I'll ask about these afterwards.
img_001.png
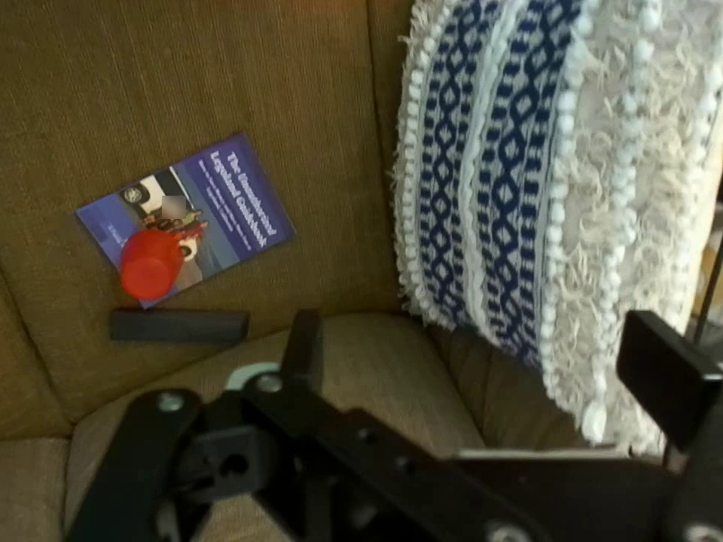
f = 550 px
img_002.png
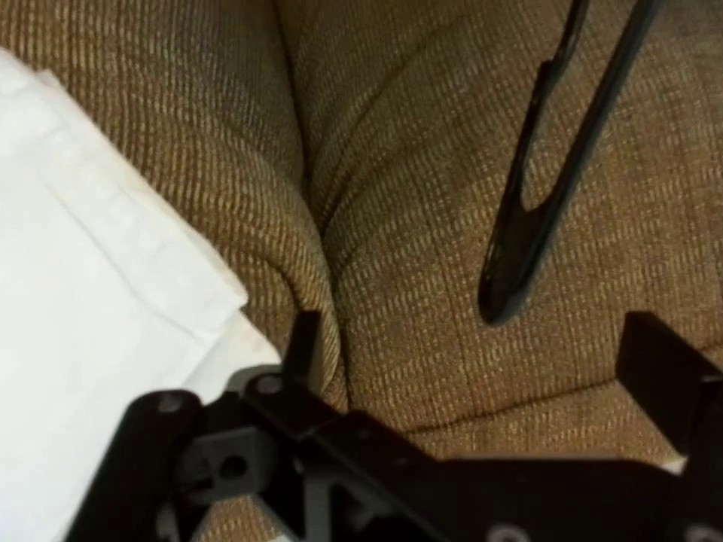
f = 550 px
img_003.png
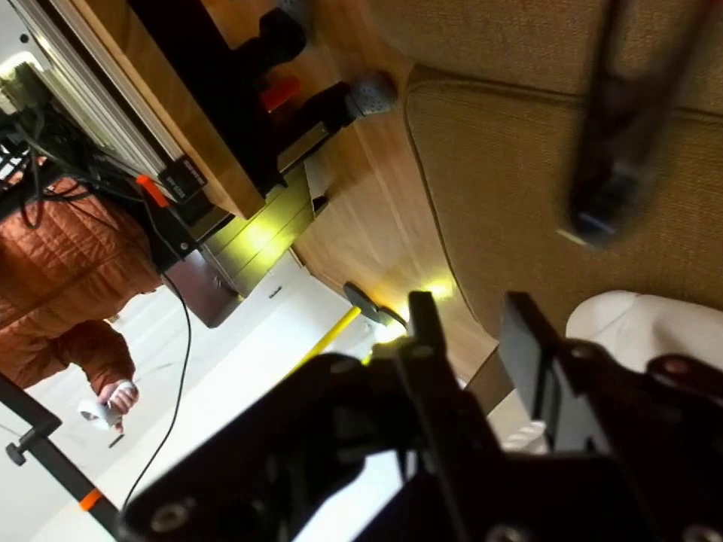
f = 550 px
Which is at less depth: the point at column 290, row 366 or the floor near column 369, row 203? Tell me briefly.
Going with the floor near column 369, row 203.
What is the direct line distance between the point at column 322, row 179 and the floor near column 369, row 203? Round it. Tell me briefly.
Around 28 centimeters.
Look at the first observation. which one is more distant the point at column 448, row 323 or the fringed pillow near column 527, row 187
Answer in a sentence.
It would be the point at column 448, row 323.
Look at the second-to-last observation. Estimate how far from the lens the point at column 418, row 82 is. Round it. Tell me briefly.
Looks like 30 centimeters.
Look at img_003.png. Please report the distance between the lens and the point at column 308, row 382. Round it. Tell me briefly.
About 11 centimeters from the camera.
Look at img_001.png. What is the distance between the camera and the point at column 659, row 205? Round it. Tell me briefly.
44 centimeters or so.
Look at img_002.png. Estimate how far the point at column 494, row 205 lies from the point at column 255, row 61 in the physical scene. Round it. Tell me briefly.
Around 17 centimeters.
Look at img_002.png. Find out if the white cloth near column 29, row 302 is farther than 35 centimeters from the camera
No
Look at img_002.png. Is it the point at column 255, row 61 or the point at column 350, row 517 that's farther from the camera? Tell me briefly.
The point at column 255, row 61.
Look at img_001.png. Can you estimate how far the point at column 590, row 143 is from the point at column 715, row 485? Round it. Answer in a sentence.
It's about 42 centimeters.
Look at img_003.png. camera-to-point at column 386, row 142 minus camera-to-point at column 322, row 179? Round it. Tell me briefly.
Looks like -61 centimeters.
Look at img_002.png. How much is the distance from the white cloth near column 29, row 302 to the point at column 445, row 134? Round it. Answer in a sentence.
That's roughly 20 centimeters.
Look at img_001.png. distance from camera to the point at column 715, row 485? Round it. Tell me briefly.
8 centimeters from the camera.
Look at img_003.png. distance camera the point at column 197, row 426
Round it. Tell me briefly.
Estimated at 346 centimeters.
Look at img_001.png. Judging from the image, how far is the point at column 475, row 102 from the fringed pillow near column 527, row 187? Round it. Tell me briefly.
About 13 centimeters, straight-line.
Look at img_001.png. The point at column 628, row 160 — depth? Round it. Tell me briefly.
Depth: 44 centimeters.
